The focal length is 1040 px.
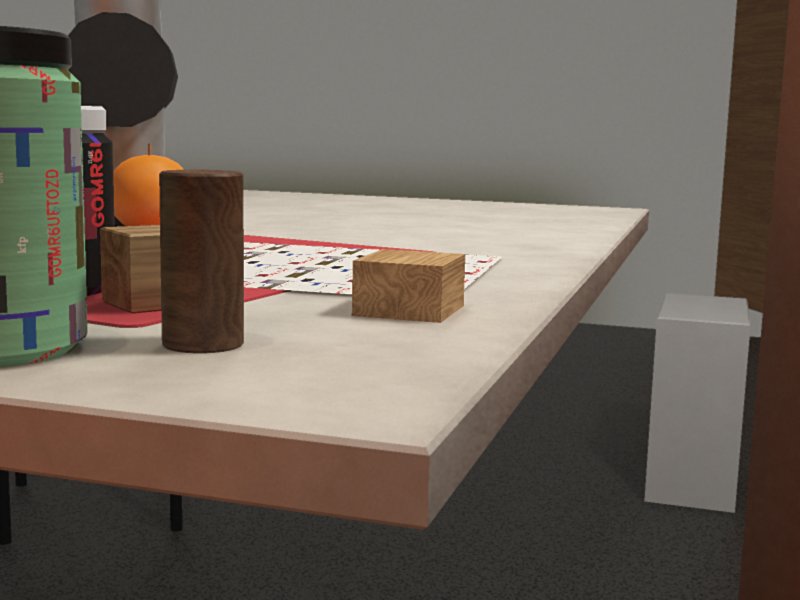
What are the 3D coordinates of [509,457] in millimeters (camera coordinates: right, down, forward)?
(320, 460, 3025)

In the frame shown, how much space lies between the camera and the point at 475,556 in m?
2.33

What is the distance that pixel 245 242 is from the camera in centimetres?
84.8

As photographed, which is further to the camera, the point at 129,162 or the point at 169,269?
the point at 129,162

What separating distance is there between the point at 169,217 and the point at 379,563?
76.10 inches

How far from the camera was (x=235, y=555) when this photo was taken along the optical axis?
2.31 m

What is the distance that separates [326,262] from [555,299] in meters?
0.19

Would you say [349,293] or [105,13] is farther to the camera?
[105,13]

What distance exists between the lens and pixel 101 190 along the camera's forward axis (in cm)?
58.0

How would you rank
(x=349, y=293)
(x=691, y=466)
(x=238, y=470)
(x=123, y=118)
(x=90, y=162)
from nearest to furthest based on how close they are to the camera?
1. (x=238, y=470)
2. (x=90, y=162)
3. (x=349, y=293)
4. (x=123, y=118)
5. (x=691, y=466)

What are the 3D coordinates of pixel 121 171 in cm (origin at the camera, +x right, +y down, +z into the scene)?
(-23.7, -10.9, 87.9)

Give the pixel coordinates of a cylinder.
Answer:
[202,260]

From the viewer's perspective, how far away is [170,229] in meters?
0.45

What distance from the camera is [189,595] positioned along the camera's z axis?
211.0 centimetres

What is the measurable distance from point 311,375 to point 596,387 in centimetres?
352.4

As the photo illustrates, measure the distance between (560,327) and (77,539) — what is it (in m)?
2.02

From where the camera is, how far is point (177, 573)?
2209 mm

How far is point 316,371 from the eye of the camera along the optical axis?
0.43 meters
